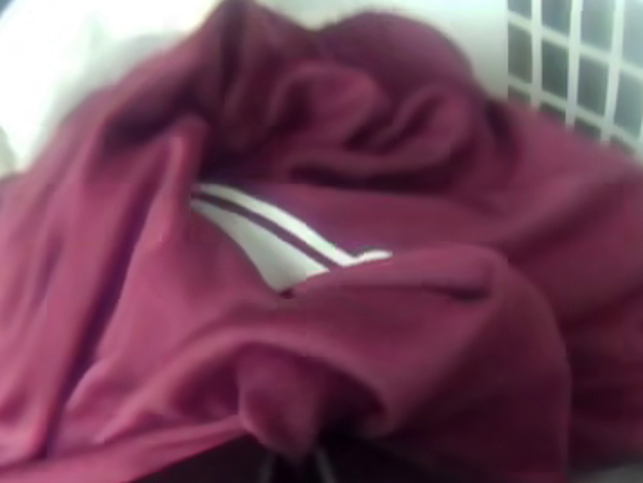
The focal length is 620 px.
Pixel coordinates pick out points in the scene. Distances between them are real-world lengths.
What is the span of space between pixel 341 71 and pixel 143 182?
0.064m

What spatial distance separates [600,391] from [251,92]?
0.409ft

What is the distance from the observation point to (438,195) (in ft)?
0.542

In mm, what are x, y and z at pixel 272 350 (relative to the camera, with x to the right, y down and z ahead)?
(-8, 19, 105)

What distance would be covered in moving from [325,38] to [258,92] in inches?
1.56

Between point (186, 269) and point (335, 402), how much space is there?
1.80 inches

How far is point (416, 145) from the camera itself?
0.170 meters

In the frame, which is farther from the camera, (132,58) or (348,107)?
(132,58)

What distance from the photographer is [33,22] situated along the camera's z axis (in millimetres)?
242

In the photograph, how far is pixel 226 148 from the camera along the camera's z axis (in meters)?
0.166

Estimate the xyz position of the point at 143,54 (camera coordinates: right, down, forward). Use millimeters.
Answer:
(-70, -75, 233)

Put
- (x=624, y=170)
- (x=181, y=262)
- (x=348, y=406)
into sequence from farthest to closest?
(x=624, y=170) > (x=181, y=262) > (x=348, y=406)

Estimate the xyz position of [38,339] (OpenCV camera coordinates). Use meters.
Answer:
(-0.070, 0.024, 0.141)

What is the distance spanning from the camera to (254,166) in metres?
0.167

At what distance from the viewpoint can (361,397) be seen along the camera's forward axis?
101 millimetres

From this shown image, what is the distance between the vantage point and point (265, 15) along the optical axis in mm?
179

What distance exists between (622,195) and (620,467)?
0.079m

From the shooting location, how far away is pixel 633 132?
0.866 feet

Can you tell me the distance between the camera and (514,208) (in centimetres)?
16.0

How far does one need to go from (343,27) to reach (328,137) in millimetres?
55

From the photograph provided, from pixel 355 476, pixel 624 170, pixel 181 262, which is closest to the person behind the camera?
pixel 355 476

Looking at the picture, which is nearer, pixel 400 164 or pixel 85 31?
pixel 400 164

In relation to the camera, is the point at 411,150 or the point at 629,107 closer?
the point at 411,150
